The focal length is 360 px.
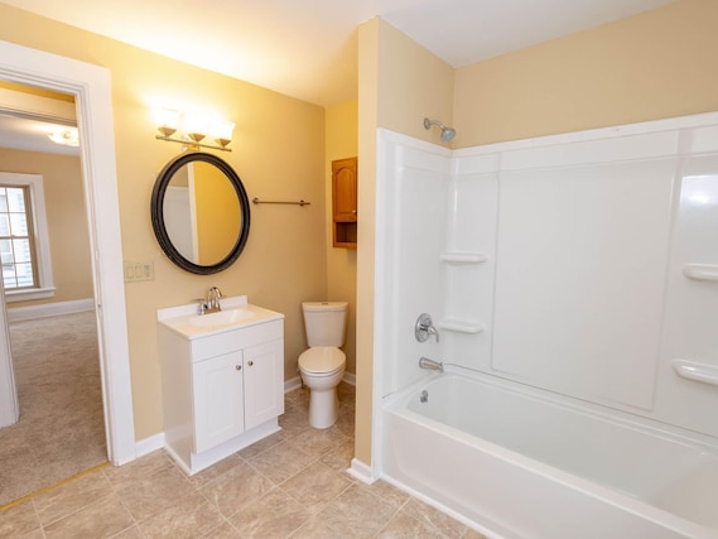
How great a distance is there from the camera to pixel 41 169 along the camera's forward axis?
520cm

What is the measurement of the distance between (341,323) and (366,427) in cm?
106

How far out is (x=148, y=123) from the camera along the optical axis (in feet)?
6.88

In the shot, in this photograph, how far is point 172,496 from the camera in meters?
1.86

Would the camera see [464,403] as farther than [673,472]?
Yes

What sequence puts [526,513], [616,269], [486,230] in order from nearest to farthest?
[526,513]
[616,269]
[486,230]

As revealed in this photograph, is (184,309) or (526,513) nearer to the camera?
(526,513)

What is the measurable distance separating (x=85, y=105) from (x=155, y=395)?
170 cm

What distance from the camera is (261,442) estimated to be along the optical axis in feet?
7.72

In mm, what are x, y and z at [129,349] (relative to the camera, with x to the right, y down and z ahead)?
(-1356, 470, 2097)

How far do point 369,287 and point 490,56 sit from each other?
1.58 metres

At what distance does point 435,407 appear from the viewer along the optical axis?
7.43 ft

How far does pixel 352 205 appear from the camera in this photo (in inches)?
113

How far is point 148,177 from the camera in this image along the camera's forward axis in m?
2.12

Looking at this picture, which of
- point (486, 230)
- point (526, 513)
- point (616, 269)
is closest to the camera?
point (526, 513)

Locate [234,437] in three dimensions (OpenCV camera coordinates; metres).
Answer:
(-0.77, 1.03, 2.19)

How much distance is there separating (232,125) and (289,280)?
4.09 ft

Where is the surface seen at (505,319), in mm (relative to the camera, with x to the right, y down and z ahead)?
(915, 317, 2228)

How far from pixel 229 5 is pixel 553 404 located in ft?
8.75

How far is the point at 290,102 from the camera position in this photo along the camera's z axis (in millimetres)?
2837

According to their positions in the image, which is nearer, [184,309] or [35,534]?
[35,534]

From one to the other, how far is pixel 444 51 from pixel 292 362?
8.41ft

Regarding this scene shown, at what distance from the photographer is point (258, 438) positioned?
2.38 metres
